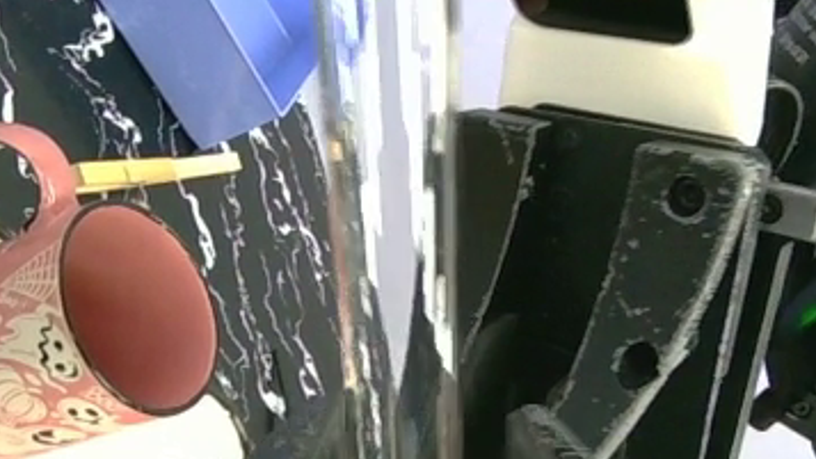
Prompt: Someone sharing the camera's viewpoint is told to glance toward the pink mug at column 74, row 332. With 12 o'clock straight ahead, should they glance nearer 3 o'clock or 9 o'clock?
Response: 9 o'clock

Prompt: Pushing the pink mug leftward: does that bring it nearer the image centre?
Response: no

